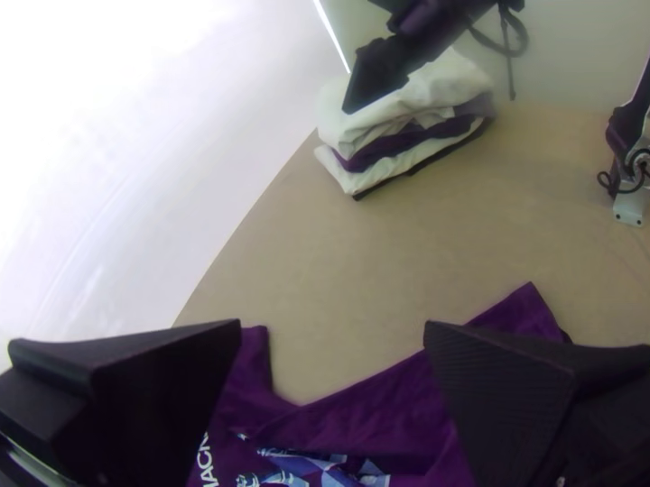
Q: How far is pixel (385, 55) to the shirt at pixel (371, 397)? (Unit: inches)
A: About 13.6 inches.
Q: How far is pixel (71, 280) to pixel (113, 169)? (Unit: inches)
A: About 9.0 inches.
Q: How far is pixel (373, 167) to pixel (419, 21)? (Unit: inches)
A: About 11.4 inches.
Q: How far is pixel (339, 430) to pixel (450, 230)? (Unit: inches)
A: About 11.7 inches.
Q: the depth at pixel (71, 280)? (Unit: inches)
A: About 17.3 inches.
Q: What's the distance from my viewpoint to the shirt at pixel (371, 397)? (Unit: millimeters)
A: About 310 millimeters.
